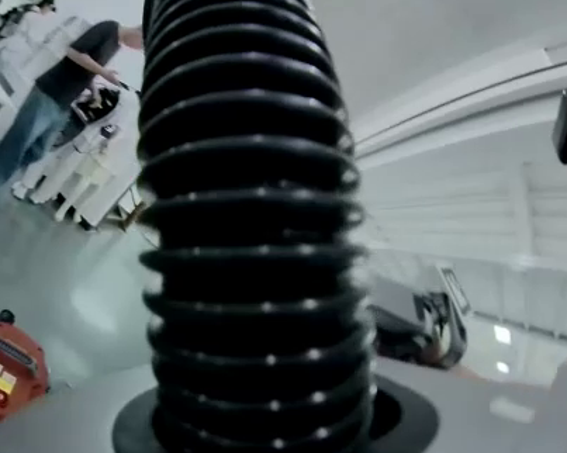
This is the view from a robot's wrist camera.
(1) Please report how much more distance separates the camera from the spot at pixel (118, 218) than from the spot at pixel (78, 321).
Solution: 7.6 feet
(2) The spot at pixel (96, 113) and the spot at pixel (100, 213): how much farther off is the second one?
Solution: 2.1 feet
(3) How far is the spot at pixel (96, 113) to the spot at pixel (116, 138)?
Solution: 2.3 feet
(4) ok so the spot at pixel (116, 138) and the spot at pixel (121, 284), which one is further away from the camera in this shot
Solution: The spot at pixel (116, 138)
(5) How far into the scene is the spot at pixel (103, 238), counting from the camera?
Solution: 7.5 feet
(6) What's the spatial distance between the spot at pixel (100, 213) and the spot at pixel (118, 218)?
Solution: 4.3 feet
